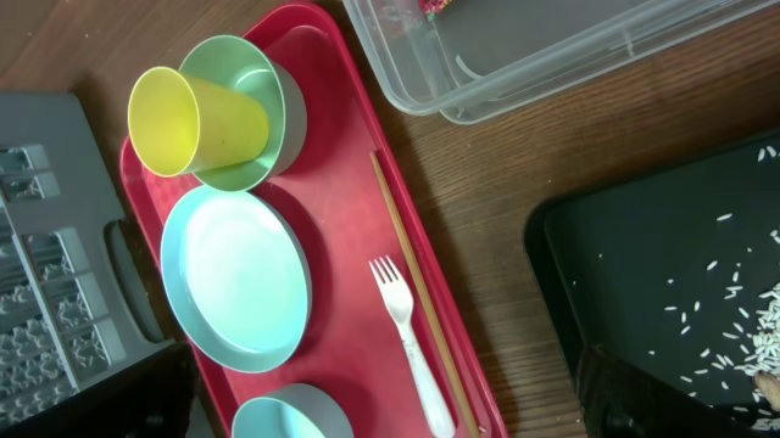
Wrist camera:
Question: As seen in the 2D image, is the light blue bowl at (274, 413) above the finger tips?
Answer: No.

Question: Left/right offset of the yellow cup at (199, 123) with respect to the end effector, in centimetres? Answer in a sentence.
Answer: Seen from the wrist camera, the yellow cup at (199, 123) is offset from the fingertips by 12.6 cm to the left.

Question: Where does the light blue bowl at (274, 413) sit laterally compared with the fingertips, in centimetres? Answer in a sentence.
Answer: Lining my fingers up with the light blue bowl at (274, 413) takes a sideways move of 10.8 cm to the left.

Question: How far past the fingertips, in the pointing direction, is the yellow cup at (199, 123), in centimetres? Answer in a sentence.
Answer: The axial distance from the jaws to the yellow cup at (199, 123) is 19.2 cm.

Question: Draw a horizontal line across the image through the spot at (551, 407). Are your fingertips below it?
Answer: No.

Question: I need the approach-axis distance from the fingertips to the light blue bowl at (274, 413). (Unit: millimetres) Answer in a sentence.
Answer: Counting only the direction the gripper points, the light blue bowl at (274, 413) is ahead of the jaw tips by 191 mm.

